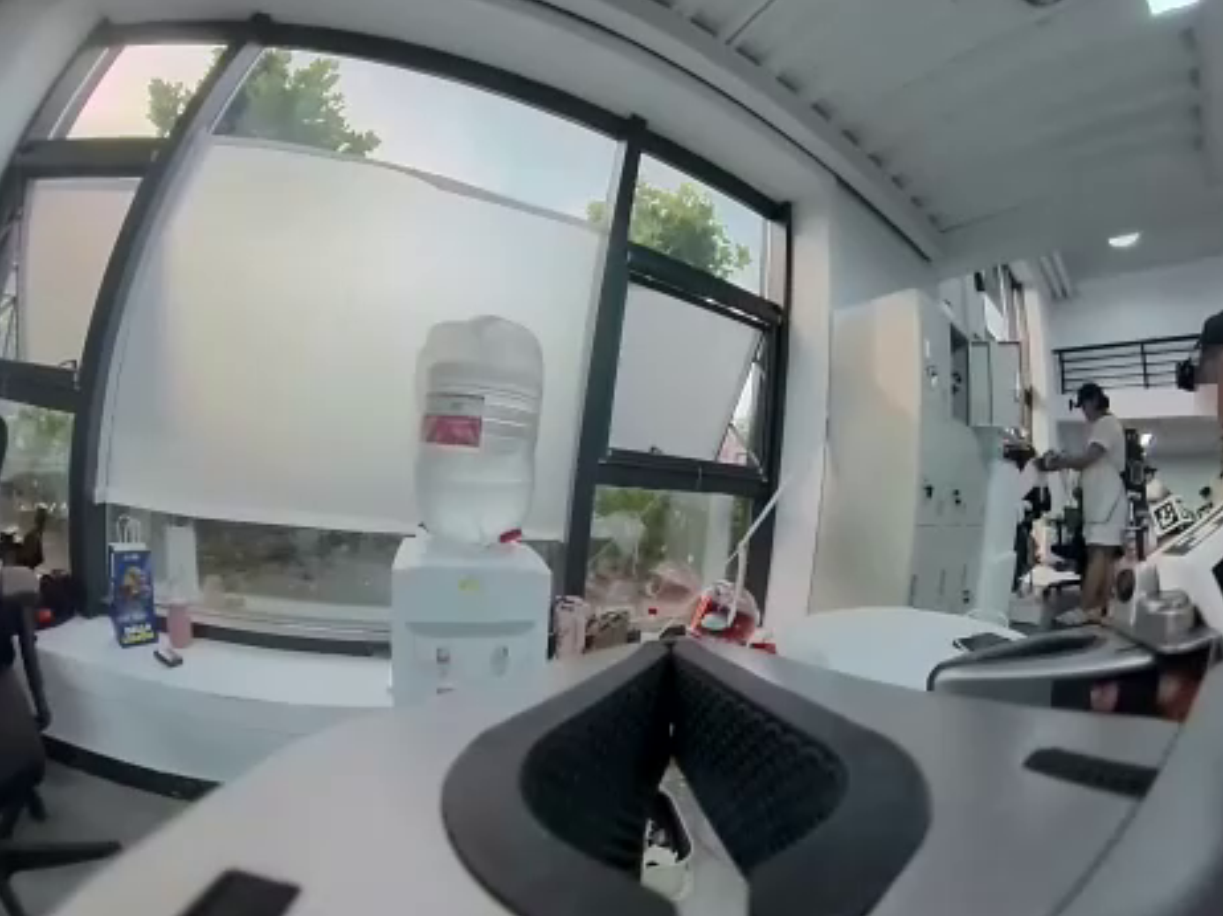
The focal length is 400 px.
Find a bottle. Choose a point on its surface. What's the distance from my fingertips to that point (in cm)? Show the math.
Where the fingertips would meet: pixel (695, 636), depth ≈ 11.0 cm
Bottle: pixel (477, 371), depth ≈ 70.2 cm
Forward = object depth - fingertip depth = 70.2 - 11.0 = 59.2 cm
Right of the fingertips ≈ -36.6 cm
Down from the fingertips ≈ -20.6 cm
Distance = √(forward² + right² + down²) = √(59.2² + (-36.6)² + (-20.6)²) = 72.6 cm
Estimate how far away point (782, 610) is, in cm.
168.9
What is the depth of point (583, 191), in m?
1.414
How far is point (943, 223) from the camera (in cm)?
218.9
